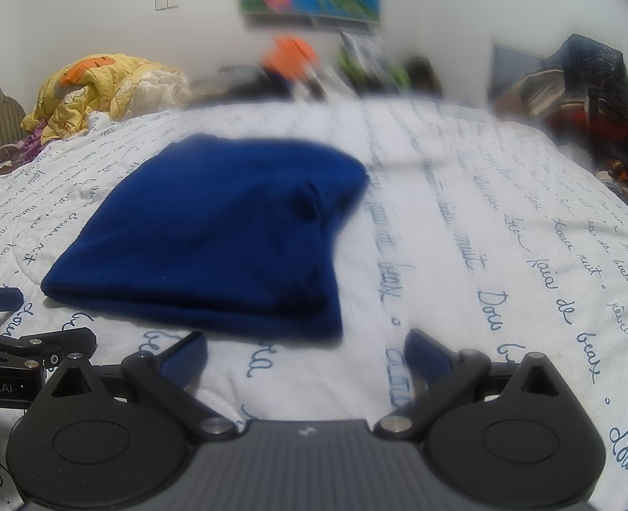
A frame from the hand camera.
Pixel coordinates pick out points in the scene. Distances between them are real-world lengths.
Between the point at (395, 296) and the point at (237, 28), the distance is 2.580 m.
The point at (237, 28) is at a depth of 1.881 m.
The camera is separated from the point at (299, 362) by 0.129 m.
The distance between the lens and the point at (395, 296) is 0.162 m.
